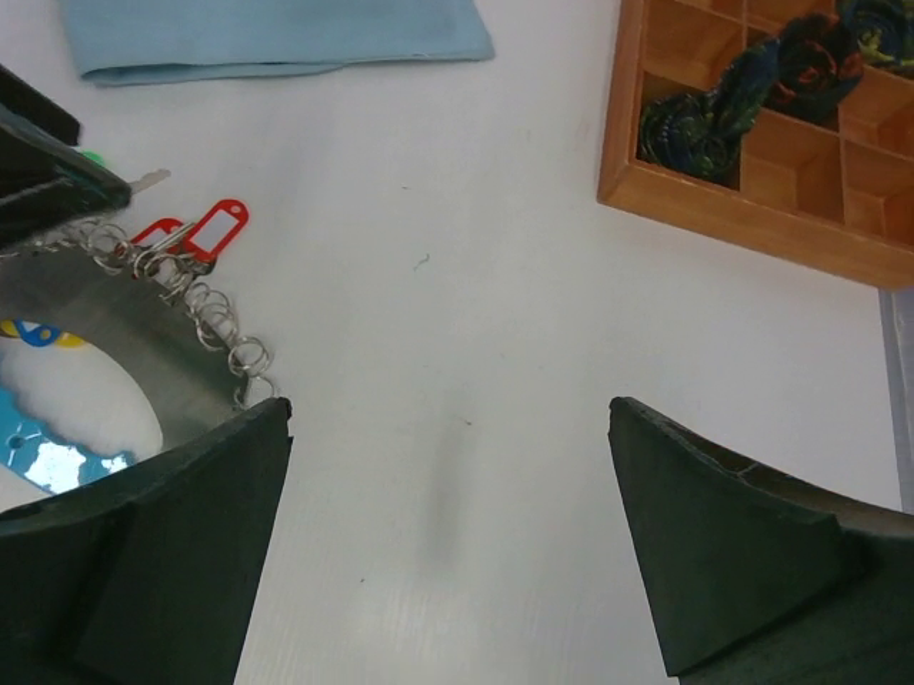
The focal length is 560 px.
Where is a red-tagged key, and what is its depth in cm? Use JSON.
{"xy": [223, 221], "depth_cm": 35.5}
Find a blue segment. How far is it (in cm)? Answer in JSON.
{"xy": [54, 464], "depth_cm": 29.1}
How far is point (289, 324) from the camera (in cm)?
34.4
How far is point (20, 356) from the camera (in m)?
0.31
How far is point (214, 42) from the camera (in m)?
0.37
